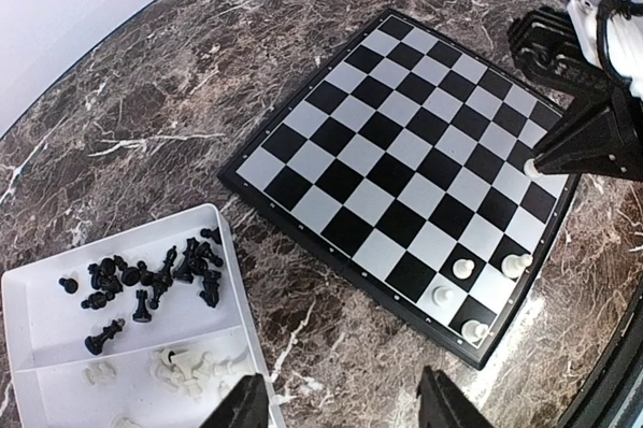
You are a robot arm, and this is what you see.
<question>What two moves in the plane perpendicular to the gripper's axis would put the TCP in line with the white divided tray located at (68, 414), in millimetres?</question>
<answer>left by 266 and down by 213</answer>
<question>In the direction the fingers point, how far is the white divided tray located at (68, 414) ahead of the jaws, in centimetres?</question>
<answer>7.8</answer>
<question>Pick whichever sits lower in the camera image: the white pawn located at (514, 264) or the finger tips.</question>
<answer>the finger tips</answer>
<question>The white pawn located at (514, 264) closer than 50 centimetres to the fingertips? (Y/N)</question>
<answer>Y</answer>
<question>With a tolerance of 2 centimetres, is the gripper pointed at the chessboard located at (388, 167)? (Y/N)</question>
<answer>N</answer>
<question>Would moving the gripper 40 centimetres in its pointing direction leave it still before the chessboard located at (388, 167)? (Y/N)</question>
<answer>N</answer>
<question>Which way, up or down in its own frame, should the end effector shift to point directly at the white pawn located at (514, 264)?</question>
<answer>down</answer>
